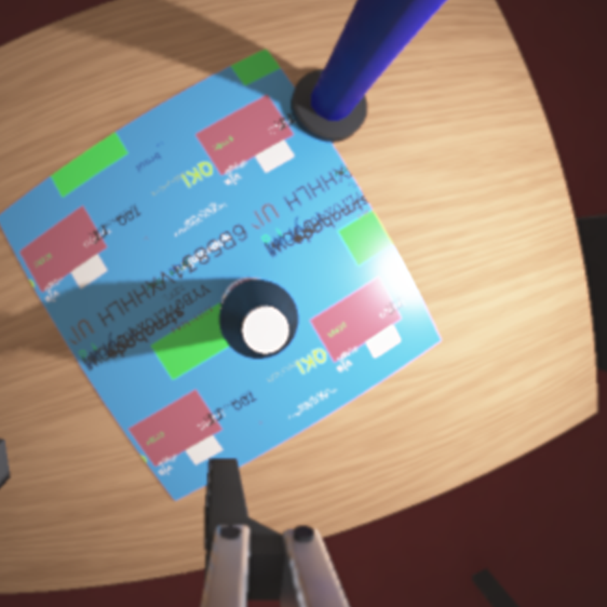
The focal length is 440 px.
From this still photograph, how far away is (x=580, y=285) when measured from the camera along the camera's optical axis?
57.6 centimetres

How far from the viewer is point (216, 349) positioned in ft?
1.599

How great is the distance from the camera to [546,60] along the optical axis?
4.763 ft

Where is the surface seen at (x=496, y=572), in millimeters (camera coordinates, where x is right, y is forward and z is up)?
(914, 1596, -1189)

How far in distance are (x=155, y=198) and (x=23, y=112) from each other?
215mm

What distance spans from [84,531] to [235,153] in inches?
20.63

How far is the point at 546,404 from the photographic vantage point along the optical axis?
1.903 ft

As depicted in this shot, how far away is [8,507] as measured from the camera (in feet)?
1.495

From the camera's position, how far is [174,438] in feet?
1.595

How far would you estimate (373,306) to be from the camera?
51.5cm

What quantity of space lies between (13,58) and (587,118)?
1.994m

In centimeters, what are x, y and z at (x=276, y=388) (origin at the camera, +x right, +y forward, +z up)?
(-3.1, 50.3, -9.9)

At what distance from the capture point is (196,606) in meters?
1.368
